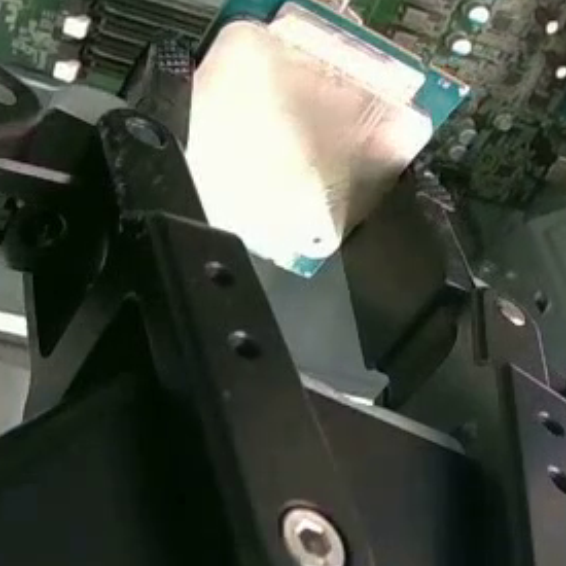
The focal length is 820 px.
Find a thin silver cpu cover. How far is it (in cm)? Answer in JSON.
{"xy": [305, 124], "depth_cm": 14.2}
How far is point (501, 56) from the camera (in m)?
0.342
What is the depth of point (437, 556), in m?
0.075
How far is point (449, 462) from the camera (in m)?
0.087
